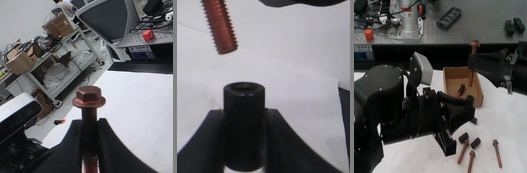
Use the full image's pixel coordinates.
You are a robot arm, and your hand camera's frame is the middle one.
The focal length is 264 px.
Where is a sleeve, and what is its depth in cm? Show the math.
Pixel: (244, 126)
Endpoints: (244, 82), (244, 171)
Span in the image = 171 − 82 = 89 px
True span ≈ 3.7 cm
Distance from the camera = focal length × true span ÷ span in the image = 264 × 3.7 ÷ 89 = 11.0 cm
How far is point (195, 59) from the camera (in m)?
0.60
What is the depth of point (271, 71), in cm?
62.1
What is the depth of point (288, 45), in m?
0.63
